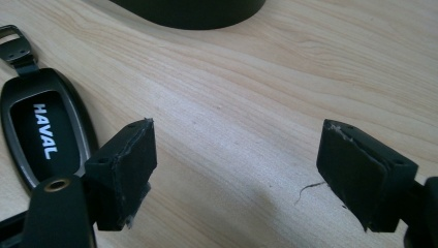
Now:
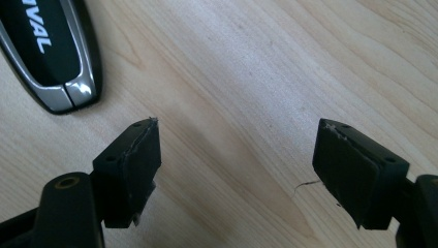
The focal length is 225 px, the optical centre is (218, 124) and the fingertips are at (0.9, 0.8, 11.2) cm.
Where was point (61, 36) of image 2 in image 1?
[66, 141]
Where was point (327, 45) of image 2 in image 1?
[296, 107]
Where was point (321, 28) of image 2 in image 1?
[286, 95]
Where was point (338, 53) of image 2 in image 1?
[308, 110]
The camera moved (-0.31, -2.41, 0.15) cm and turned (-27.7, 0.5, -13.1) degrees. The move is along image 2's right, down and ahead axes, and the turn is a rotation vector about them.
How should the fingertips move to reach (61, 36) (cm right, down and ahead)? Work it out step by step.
Same point in image 1: (66, 141)
Lens distortion: small
Without the rotation = (66, 141) rotated by (27.7, -0.5, 13.1) degrees = (57, -15)
Parallax in y = -15 − 36 = -51 px
Pixels from centre = -15 − 124 = -139 px
Depth = (focal length × move down − pixels from centre × move ahead) ÷ parallax = (225 × (-2.41) − (-139) × 0.15) ÷ (-51) = (-542.25 − (-20.85)) ÷ (-51) = -521.4 ÷ (-51) = 10.2 cm
Right of the camera = (x − centre x) × depth ÷ focal length = (61 − 218) × 10.2 ÷ 225 = -7.1 cm
Down from the camera = (y − centre y) × depth ÷ focal length = (36 − 124) × 10.2 ÷ 225 = -4.0 cm
Offset = (right, down, depth) − fingertips = (-7.1, -4.0, 10.2) − (0.9, 0.8, 11.2) = (-8.0, -4.8, -1.0) cm
Between the fingers? no
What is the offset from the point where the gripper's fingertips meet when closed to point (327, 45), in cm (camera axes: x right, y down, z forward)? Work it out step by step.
Same point in image 1: (296, 107)
Lens distortion: small
Without the rotation = (296, 107) rotated by (27.7, -0.5, 13.1) degrees = (321, 7)
Parallax in y = 7 − 45 = -38 px
Pixels from centre = 7 − 124 = -117 px
Depth = (focal length × move down − pixels from centre × move ahead) ÷ parallax = (225 × (-2.41) − (-117) × 0.15) ÷ (-38) = (-542.25 − (-17.55)) ÷ (-38) = -524.7 ÷ (-38) = 13.8 cm
Right of the camera = (x − centre x) × depth ÷ focal length = (327 − 218) × 13.8 ÷ 225 = 6.7 cm
Down from the camera = (y − centre y) × depth ÷ focal length = (45 − 124) × 13.8 ÷ 225 = -4.8 cm
Offset = (right, down, depth) − fingertips = (6.7, -4.8, 13.8) − (0.9, 0.8, 11.2) = (5.8, -5.6, 2.6) cm
Between the fingers? no
